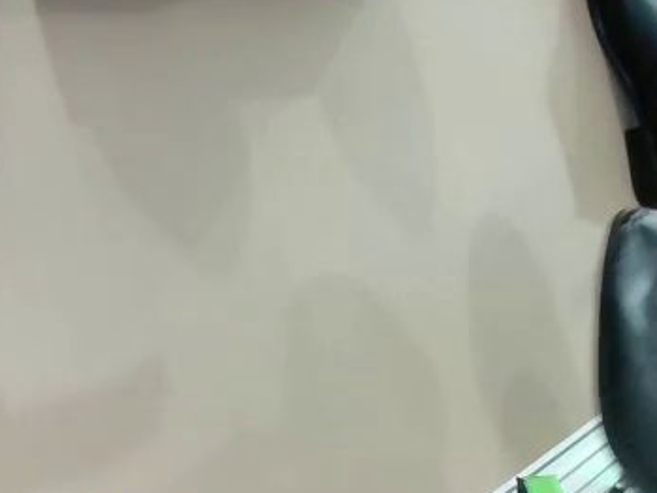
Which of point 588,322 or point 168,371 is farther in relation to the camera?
point 588,322

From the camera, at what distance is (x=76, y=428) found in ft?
0.972

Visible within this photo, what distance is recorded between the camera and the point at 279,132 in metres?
0.369

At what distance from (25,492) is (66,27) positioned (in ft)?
0.725

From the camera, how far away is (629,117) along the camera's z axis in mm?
570

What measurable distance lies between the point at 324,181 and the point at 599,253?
10.61 inches

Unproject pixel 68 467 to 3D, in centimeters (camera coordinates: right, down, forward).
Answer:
(-12.2, 10.1, 29.2)

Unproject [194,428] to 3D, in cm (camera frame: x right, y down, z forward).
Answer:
(-6.7, 9.0, 33.0)

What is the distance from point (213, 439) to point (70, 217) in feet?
0.434

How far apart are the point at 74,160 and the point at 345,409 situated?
0.660 feet

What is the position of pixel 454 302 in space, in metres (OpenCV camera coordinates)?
(0.081, 0.035, 0.434)

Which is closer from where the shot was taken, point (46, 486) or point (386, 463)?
point (46, 486)

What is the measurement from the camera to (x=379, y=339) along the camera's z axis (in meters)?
0.398

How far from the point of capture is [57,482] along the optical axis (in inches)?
11.34

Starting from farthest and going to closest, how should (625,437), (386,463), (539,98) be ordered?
(539,98)
(386,463)
(625,437)

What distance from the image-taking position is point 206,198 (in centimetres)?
34.2

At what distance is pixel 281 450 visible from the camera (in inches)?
14.05

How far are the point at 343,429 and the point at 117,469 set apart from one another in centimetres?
13.3

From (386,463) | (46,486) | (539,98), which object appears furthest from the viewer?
(539,98)

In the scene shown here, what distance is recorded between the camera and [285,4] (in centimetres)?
37.6

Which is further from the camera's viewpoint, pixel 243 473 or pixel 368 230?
pixel 368 230

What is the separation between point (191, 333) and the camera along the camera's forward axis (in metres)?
0.333

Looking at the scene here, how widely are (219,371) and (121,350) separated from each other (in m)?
0.053
